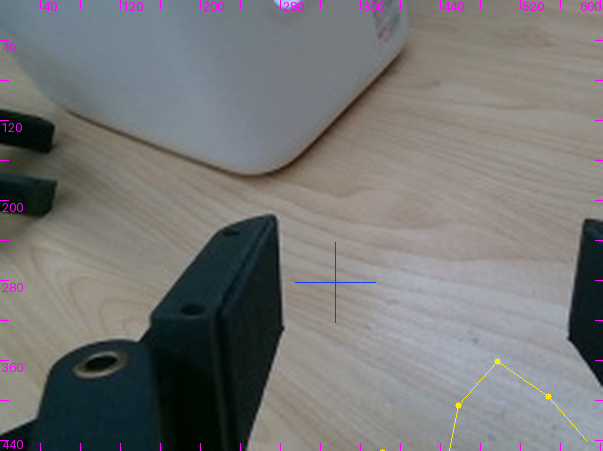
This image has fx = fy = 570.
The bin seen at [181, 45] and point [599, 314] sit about 23 cm from each other.
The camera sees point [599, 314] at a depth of 9 cm.
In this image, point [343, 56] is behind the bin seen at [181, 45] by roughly 5 cm.
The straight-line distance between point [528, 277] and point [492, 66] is 17 cm.
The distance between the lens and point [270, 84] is 29 cm.
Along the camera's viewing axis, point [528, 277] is 24 cm out.
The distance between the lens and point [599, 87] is 31 cm.
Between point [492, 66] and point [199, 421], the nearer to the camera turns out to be point [199, 421].
